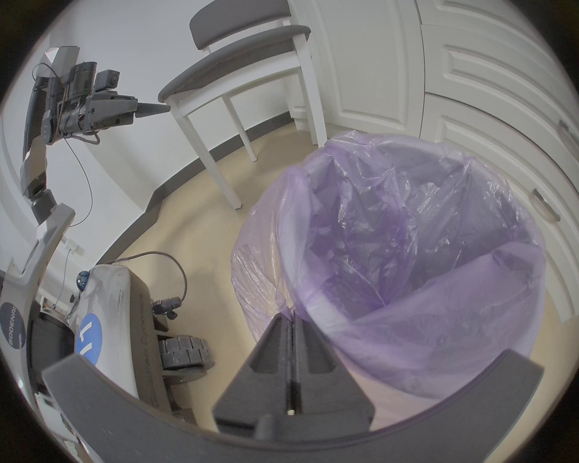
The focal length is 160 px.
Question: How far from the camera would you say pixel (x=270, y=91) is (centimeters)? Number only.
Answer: 86.2

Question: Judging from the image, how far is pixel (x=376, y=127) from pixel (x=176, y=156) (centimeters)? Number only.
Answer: 113.5

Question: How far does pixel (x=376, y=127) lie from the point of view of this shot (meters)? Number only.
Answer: 0.444

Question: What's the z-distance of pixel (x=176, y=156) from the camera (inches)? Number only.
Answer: 32.9

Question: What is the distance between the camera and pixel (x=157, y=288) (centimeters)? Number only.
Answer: 44.4

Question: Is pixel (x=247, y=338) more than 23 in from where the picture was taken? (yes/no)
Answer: No.

